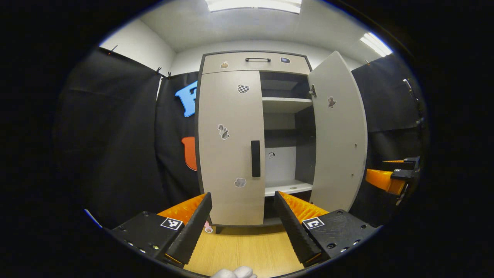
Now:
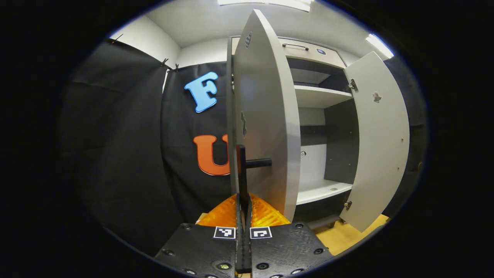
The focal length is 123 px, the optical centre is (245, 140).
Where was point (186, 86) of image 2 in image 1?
[176, 93]
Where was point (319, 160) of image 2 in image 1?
[289, 161]
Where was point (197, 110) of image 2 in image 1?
[185, 115]
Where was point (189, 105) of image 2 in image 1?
[179, 111]
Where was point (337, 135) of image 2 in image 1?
[304, 139]
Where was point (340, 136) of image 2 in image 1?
[306, 140]
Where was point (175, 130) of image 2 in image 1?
[167, 132]
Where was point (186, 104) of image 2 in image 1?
[176, 109]
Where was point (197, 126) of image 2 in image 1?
[185, 129]
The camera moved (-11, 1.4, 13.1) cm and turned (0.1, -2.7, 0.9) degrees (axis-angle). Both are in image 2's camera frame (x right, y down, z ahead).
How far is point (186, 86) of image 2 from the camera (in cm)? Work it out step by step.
Match in image 1: (176, 93)
Lens distortion: too large to triangulate
Depth by eye ≈ 75.9 cm
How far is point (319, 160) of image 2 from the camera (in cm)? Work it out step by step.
Match in image 1: (289, 161)
Lens distortion: too large to triangulate
Depth by eye ≈ 58.7 cm
